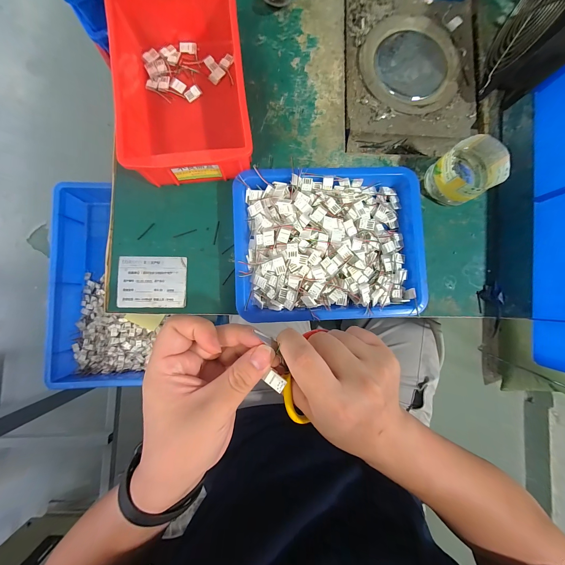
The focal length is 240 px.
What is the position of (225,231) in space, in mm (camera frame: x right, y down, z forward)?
(-69, -62, 295)

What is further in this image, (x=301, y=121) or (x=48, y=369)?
(x=48, y=369)

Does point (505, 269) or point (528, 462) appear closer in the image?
point (505, 269)

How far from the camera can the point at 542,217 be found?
0.295 m

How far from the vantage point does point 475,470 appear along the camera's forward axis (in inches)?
9.12

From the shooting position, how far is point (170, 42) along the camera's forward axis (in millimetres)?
290

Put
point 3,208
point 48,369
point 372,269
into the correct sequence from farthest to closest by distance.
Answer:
point 3,208, point 48,369, point 372,269

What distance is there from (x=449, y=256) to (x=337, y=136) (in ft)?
0.687

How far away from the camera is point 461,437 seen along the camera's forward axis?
3.711 ft

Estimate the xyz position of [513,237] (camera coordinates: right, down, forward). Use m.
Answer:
(0.295, -0.058, 0.310)

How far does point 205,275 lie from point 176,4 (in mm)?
293

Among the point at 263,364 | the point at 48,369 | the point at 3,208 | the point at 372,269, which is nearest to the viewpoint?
the point at 263,364

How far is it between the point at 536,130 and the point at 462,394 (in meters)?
1.200

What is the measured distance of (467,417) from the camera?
1.111 meters

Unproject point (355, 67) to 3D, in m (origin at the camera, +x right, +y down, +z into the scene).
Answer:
(0.094, -0.277, 0.312)

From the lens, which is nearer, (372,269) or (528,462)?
(372,269)

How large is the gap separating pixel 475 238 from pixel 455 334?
105.2 centimetres

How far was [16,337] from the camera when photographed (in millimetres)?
945

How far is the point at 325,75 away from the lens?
1.011 feet

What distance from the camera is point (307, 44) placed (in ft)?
1.014

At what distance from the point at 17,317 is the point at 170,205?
1.139 m

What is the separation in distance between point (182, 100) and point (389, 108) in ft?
0.849

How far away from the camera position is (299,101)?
30.6 centimetres
